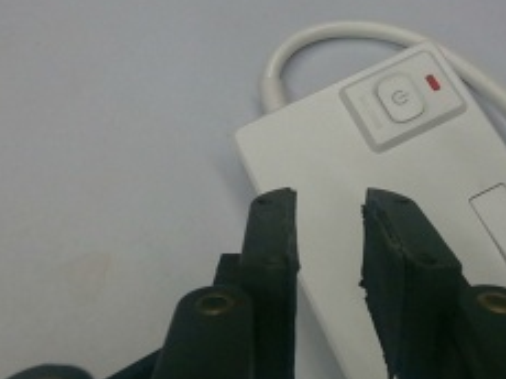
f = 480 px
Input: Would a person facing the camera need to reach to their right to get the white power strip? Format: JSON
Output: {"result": "no"}
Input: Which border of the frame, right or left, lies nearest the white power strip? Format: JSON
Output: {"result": "right"}
